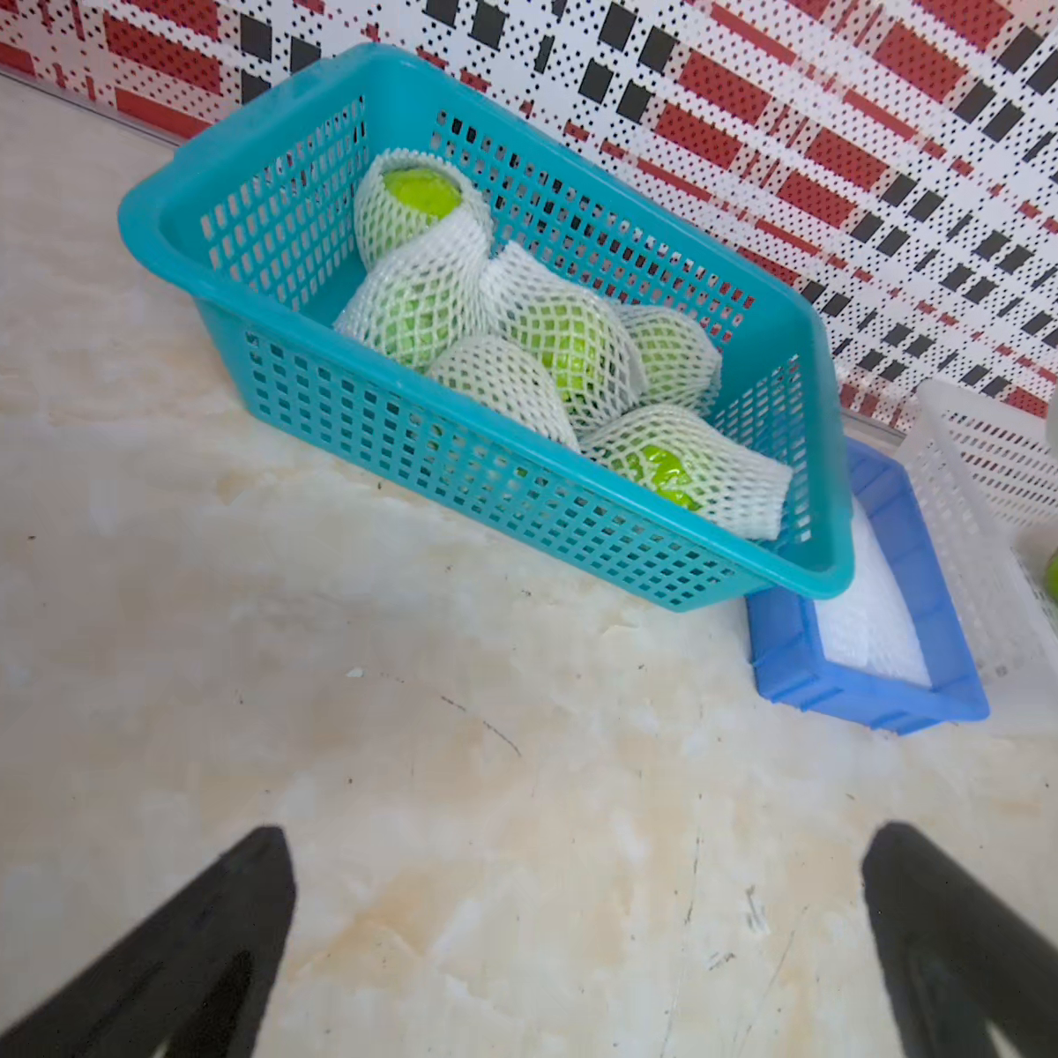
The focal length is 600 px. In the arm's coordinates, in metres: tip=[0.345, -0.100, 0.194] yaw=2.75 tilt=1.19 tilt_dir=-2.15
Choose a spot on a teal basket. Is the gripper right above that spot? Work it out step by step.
Teal basket: at (236, 222)
Where the gripper would land: (382, 962)
Offset right in the image ≈ -0.135 m
Offset up in the image ≈ 0.259 m
Image right, in the arm's axes = (cos(yaw), sin(yaw)) = (cos(2.75), sin(2.75)) = (-0.924, 0.382)
Image up, in the arm's axes = (-sin(yaw), cos(yaw)) = (-0.382, -0.924)
Move = offset right × image right + offset up × image up = -0.135 × (-0.924, 0.382) + 0.259 × (-0.382, -0.924) = (0.026, -0.291) m
New position = tip + move = (0.345, -0.100) + (0.026, -0.291) = (0.371, -0.391) m
Distance to move = √(0.026² + (-0.291)²) = 0.292 m
Lined up (within 0.02 m)? 0.292 ≥ 0.02, so no
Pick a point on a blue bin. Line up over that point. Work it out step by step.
Blue bin: at (882, 703)
Where the gripper would land: (382, 962)
Offset right in the image ≈ 0.241 m
Offset up in the image ≈ 0.115 m
Image right, in the arm's axes = (cos(yaw), sin(yaw)) = (cos(2.75), sin(2.75)) = (-0.924, 0.382)
Image up, in the arm's axes = (-sin(yaw), cos(yaw)) = (-0.382, -0.924)
Move = offset right × image right + offset up × image up = 0.241 × (-0.924, 0.382) + 0.115 × (-0.382, -0.924) = (-0.267, -0.014) m
New position = tip + move = (0.345, -0.100) + (-0.267, -0.014) = (0.078, -0.114) m
Distance to move = √((-0.267)² + (-0.014)²) = 0.267 m
Lined up before the move (within 0.02 m)? 0.267 ≥ 0.02, so no
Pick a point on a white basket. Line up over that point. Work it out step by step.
White basket: at (1036, 659)
Where the gripper would land: (382, 962)
Offset right in the image ≈ 0.327 m
Offset up in the image ≈ 0.138 m
Image right, in the arm's axes = (cos(yaw), sin(yaw)) = (cos(2.75), sin(2.75)) = (-0.924, 0.382)
Image up, in the arm's axes = (-sin(yaw), cos(yaw)) = (-0.382, -0.924)
Move = offset right × image right + offset up × image up = 0.327 × (-0.924, 0.382) + 0.138 × (-0.382, -0.924) = (-0.355, -0.003) m
New position = tip + move = (0.345, -0.100) + (-0.355, -0.003) = (-0.010, -0.103) m
Distance to move = √((-0.355)² + (-0.003)²) = 0.355 m
Lined up before the move (within 0.02 m)? 0.355 ≥ 0.02, so no
